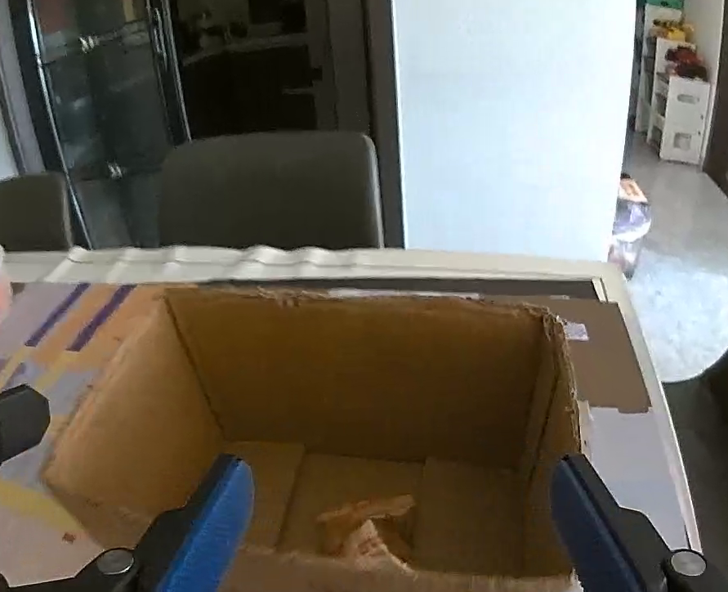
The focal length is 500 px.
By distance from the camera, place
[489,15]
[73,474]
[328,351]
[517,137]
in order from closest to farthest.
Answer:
1. [73,474]
2. [328,351]
3. [489,15]
4. [517,137]

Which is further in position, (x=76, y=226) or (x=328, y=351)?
(x=76, y=226)

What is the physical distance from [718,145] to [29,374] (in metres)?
3.667

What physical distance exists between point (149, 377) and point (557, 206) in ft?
4.133

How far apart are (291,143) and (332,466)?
52.9cm

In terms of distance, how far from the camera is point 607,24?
3.276ft

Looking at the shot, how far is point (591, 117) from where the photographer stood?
3.766ft

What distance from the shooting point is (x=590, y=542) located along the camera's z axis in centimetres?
8.1

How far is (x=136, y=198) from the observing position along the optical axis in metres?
1.800

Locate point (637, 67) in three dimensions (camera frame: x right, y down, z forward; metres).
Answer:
(2.074, -1.812, 3.199)

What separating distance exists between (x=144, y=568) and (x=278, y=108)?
363.1 centimetres

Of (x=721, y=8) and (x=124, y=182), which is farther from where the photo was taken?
(x=721, y=8)

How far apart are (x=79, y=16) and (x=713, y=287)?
2.676 m

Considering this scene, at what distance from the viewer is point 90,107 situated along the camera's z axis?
1607 mm

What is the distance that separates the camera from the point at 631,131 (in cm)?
345.9

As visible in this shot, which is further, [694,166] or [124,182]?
[694,166]

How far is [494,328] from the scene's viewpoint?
25.7 cm

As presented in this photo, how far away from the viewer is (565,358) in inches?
8.50

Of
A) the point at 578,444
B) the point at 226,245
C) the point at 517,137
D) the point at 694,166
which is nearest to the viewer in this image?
the point at 578,444

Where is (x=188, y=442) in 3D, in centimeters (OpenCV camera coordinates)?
(-12.3, 9.9, 32.3)

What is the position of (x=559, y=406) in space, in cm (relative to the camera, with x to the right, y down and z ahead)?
(9.1, 5.1, 21.9)

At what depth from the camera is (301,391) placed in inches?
12.63

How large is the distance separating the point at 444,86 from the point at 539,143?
0.291 meters
